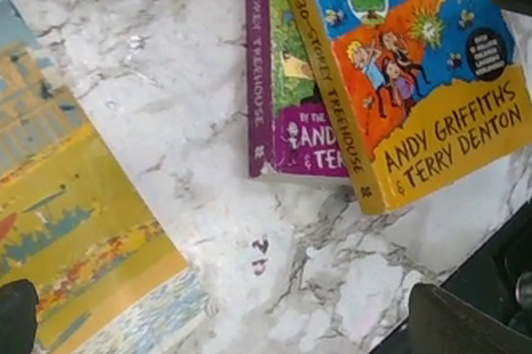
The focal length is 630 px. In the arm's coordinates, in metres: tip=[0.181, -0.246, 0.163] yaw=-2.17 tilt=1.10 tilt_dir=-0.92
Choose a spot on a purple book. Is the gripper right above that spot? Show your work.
Purple book: at (293, 139)
Going straight down, the gripper lands at: (68, 298)
Error right in the picture ~ 0.113 m
Error up in the picture ~ 0.082 m
Picture right, in the arm's axes = (cos(yaw), sin(yaw)) = (cos(-2.17), sin(-2.17)) = (-0.564, -0.826)
Picture up, in the arm's axes = (-sin(yaw), cos(yaw)) = (0.826, -0.564)
Move = error right * picture right + error up * picture up = 0.113 * (-0.564, -0.826) + 0.082 * (0.826, -0.564) = (0.004, -0.140) m
Goal = tip + move = (0.181, -0.246) + (0.004, -0.140) = (0.185, -0.386) m
Length of the move = sqrt(0.004**2 + (-0.140)**2) = 0.140 m
Lined up (within 0.02 m)? 0.140 >= 0.02, so no
